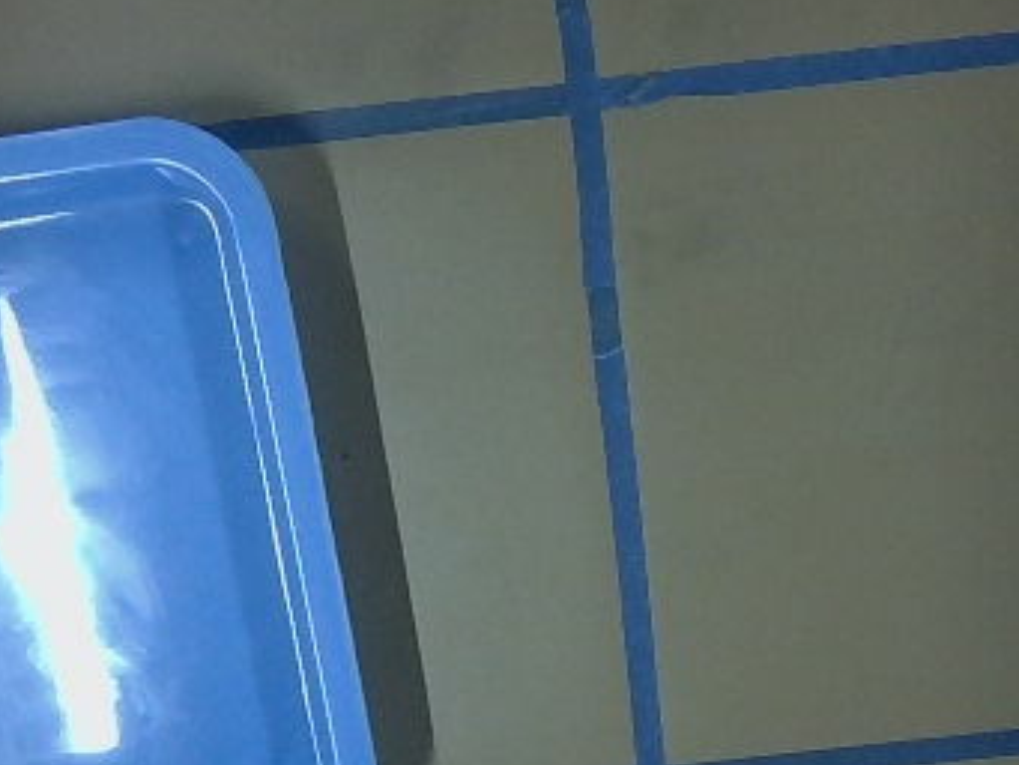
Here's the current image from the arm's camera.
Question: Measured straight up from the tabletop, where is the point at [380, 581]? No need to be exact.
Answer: roughly 0 centimetres

